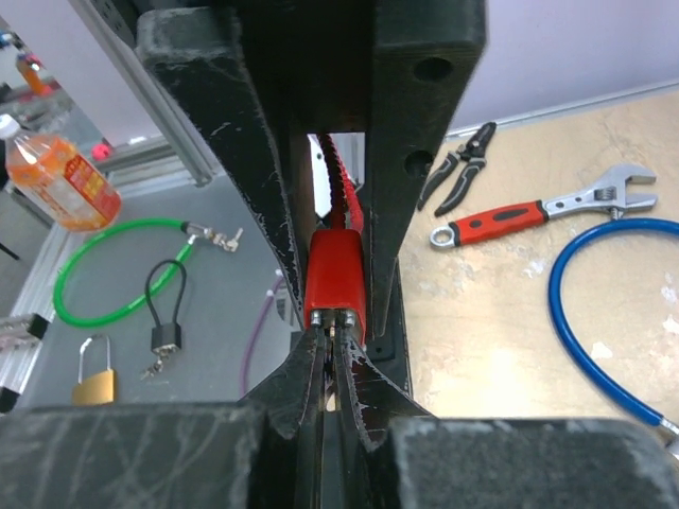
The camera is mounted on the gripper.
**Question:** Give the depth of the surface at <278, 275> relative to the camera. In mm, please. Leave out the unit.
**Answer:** 585

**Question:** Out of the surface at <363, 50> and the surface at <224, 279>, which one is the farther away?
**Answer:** surface at <224, 279>

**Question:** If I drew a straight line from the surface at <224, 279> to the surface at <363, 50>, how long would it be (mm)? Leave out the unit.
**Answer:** 525

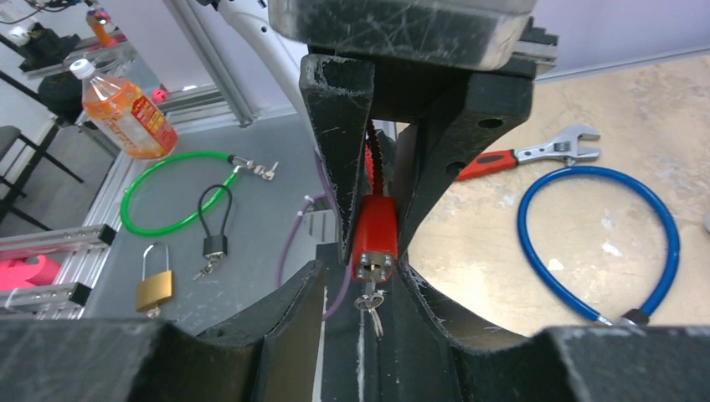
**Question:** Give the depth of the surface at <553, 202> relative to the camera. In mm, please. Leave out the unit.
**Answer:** 494

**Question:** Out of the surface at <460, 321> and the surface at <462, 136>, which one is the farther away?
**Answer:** surface at <462, 136>

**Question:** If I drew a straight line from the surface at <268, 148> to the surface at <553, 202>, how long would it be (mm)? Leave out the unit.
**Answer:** 482

